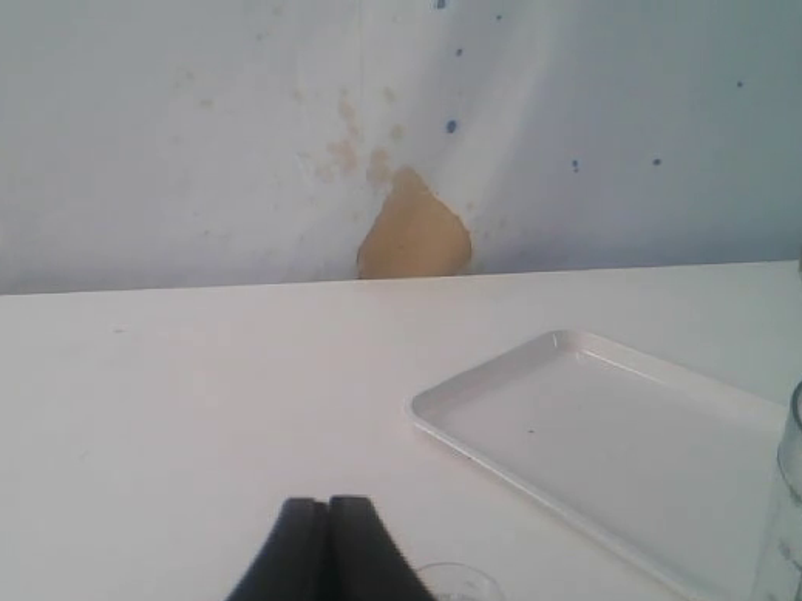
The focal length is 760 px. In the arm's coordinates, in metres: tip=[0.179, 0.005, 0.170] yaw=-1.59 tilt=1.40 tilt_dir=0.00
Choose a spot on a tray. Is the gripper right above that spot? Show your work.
Tray: pixel (609, 450)
Where the gripper would land: below the image
Error right in the image ≈ 0.160 m
Error up in the image ≈ 0.273 m
Image right, in the arm's axes = (cos(yaw), sin(yaw)) = (cos(-1.59), sin(-1.59)) = (-0.019, -1.000)
Image up, in the arm's axes = (-sin(yaw), cos(yaw)) = (1.000, -0.019)
Move = error right × image right + error up × image up = 0.160 × (-0.019, -1.000) + 0.273 × (1.000, -0.019) = (0.270, -0.165) m
Target = tip + move = (0.179, 0.005) + (0.270, -0.165) = (0.449, -0.160) m
Length of the move = √(0.270² + (-0.165)²) = 0.316 m
Lined up (within 0.02 m)? 0.316 ≥ 0.02, so no
